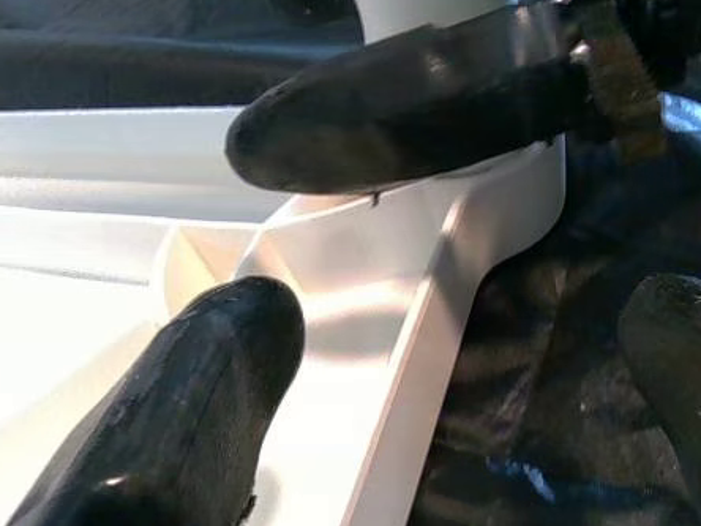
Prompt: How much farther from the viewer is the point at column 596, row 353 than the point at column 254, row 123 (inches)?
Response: approximately 1.1 inches

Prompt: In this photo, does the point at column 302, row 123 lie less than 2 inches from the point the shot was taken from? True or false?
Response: false

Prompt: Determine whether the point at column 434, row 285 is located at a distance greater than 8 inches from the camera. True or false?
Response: false

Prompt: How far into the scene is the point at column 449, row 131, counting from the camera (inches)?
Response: approximately 4.5 inches

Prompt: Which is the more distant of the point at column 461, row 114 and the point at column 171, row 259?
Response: the point at column 171, row 259

